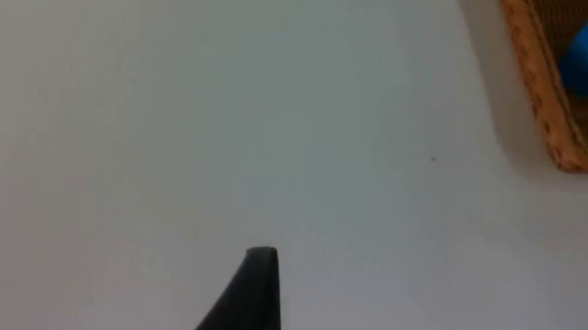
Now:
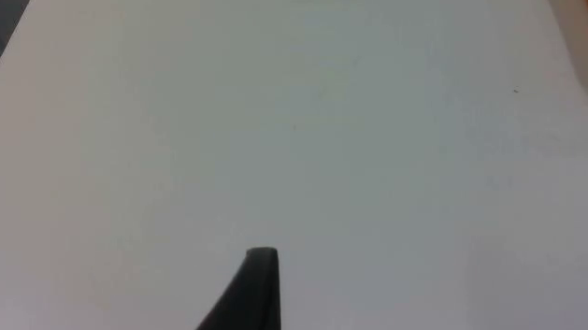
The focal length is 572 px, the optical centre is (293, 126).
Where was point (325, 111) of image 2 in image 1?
[230, 206]
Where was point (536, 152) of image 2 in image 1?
[458, 240]
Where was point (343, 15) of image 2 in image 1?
[242, 61]
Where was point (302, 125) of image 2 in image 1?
[203, 230]
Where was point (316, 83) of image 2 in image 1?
[216, 166]
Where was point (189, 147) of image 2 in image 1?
[68, 278]
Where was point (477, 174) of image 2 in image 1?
[399, 276]
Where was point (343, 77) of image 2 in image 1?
[247, 153]
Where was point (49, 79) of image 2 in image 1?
out of view
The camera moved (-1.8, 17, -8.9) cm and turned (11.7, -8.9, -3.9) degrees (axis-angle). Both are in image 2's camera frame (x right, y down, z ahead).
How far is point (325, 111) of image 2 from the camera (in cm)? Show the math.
Same point in image 1: (230, 206)
Lens distortion: small
With the camera's turn undone = (230, 206) rotated by (-11.7, 8.9, 3.9) degrees = (309, 328)
Parallax in y = 328 - 111 = 217 px
Pixels from centre = 328 - 126 = 202 px
Depth = (focal length · move down - pixels from centre · move ahead) / parallax = (572 · 17 - 202 · (-8.9)) / 217 = (9724 - (-1797.8)) / 217 = 11521.8 / 217 = 53.1 cm
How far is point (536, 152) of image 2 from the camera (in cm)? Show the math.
Same point in image 1: (458, 240)
Lens distortion: small
With the camera's turn undone = (458, 240) rotated by (-11.7, 8.9, 3.9) degrees = (562, 396)
Parallax in y = 396 - 152 = 244 px
Pixels from centre = 396 - 126 = 270 px
Depth = (focal length · move down - pixels from centre · move ahead) / parallax = (572 · 17 - 270 · (-8.9)) / 244 = (9724 - (-2403)) / 244 = 12127 / 244 = 49.7 cm
